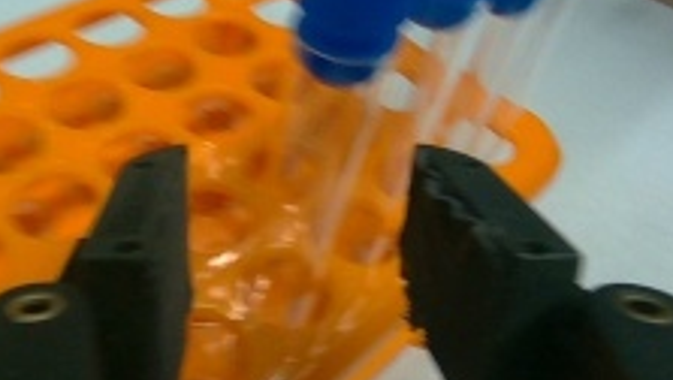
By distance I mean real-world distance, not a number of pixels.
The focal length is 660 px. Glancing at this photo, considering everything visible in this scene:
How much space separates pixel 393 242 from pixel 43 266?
7.1 centimetres

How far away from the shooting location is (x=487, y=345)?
7.9 centimetres

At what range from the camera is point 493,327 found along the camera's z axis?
7.8cm

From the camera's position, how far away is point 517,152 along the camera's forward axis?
167 mm

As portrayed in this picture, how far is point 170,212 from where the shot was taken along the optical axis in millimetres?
86

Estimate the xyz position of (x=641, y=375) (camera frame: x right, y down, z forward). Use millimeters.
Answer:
(27, 17, 64)

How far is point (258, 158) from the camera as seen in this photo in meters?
0.15

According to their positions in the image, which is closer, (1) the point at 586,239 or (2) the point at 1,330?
(2) the point at 1,330

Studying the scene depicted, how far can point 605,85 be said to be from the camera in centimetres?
27.8

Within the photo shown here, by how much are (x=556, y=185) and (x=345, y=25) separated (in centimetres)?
17.1

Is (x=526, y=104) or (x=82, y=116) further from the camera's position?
(x=526, y=104)

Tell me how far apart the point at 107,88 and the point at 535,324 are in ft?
0.39

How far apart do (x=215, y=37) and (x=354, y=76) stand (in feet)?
0.34

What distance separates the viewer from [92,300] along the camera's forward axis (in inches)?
2.82

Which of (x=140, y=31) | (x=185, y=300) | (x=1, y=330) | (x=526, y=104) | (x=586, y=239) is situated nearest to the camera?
(x=1, y=330)

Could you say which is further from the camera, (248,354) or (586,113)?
(586,113)

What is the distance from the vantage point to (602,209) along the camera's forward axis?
0.754 ft

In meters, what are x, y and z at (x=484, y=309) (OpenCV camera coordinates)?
(0.017, 0.014, 0.079)

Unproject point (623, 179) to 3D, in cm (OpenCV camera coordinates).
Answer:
(9.7, -0.4, 24.2)

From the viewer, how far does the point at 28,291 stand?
0.07 meters

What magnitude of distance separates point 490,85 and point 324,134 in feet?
0.14

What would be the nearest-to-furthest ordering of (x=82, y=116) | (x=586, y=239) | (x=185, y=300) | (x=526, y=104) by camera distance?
(x=185, y=300)
(x=82, y=116)
(x=586, y=239)
(x=526, y=104)

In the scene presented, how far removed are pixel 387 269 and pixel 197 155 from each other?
0.162 feet
